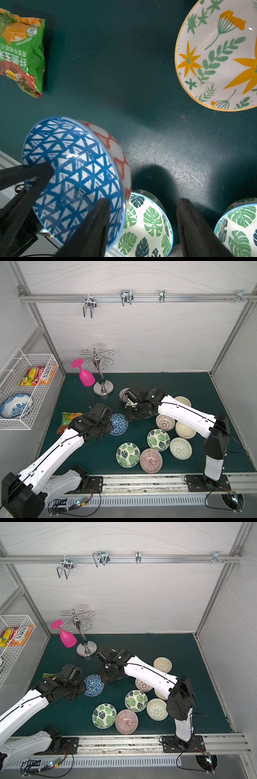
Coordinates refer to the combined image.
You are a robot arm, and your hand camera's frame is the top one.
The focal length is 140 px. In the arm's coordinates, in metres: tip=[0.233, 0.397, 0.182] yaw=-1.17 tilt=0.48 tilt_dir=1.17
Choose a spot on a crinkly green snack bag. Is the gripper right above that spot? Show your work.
Crinkly green snack bag: at (21, 51)
Spot straight below the gripper: (170, 145)
Error right in the picture ≈ -0.292 m
Error up in the picture ≈ 0.164 m
Picture right, in the arm's axes = (cos(yaw), sin(yaw)) = (cos(-1.17), sin(-1.17)) = (0.390, -0.921)
Picture up, in the arm's axes = (-sin(yaw), cos(yaw)) = (0.921, 0.390)
Move = error right × picture right + error up × picture up = -0.292 × (0.390, -0.921) + 0.164 × (0.921, 0.390) = (0.037, 0.333) m
New position = tip + move = (0.233, 0.397) + (0.037, 0.333) = (0.270, 0.730) m
Length of the move = √(0.037² + 0.333²) = 0.335 m
Lined up (within 0.02 m)? 0.335 ≥ 0.02, so no
